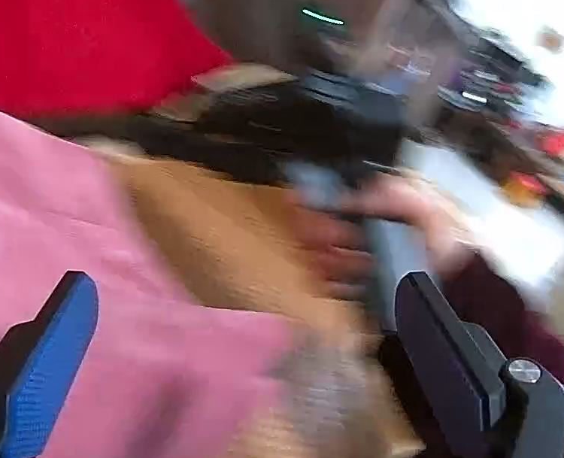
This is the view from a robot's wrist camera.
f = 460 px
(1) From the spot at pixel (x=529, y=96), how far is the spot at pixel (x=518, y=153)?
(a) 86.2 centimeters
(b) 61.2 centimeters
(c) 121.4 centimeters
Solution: b
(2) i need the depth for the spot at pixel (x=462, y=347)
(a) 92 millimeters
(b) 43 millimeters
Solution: a
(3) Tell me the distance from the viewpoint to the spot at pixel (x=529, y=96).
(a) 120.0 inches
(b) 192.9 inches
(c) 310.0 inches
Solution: a
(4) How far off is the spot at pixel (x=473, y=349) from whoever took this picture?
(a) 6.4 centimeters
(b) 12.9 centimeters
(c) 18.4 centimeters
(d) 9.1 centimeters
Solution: d
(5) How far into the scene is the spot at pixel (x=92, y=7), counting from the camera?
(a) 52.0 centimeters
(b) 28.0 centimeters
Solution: a
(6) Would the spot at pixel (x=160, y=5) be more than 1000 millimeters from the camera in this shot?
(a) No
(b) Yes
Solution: a
